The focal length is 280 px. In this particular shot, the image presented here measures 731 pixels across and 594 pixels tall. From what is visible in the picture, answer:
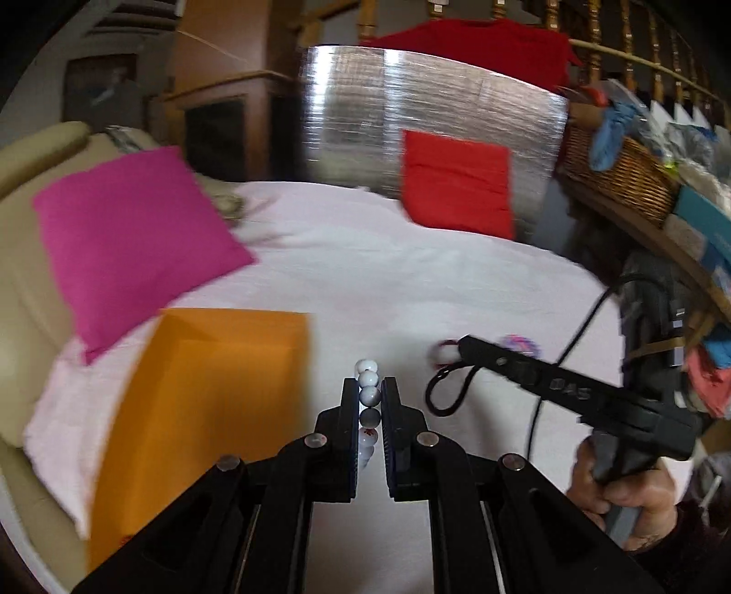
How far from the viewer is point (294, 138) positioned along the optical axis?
89.7 cm

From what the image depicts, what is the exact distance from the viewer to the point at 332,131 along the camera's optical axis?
876 millimetres

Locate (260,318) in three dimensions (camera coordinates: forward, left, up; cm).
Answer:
(29.5, 11.4, -0.5)

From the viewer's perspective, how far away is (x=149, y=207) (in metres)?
0.36

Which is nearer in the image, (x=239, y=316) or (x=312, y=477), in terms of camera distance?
(x=312, y=477)

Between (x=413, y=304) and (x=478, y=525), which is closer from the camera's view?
(x=478, y=525)

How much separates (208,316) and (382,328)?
232 mm

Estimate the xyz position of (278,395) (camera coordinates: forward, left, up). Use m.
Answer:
(0.285, 0.094, -0.089)

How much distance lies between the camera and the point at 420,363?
34.9 centimetres

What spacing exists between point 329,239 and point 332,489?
0.58 metres

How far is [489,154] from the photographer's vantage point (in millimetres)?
821

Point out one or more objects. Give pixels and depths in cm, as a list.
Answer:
- silver foil panel (438, 95): 74.4 cm
- white bedcover (411, 283): 48.7 cm

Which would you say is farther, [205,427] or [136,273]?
[136,273]

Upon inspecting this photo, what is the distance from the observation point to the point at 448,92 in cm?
72.9

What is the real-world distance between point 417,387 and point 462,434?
79 millimetres

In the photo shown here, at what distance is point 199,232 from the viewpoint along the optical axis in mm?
433

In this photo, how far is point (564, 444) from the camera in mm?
250

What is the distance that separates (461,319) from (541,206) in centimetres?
92.9
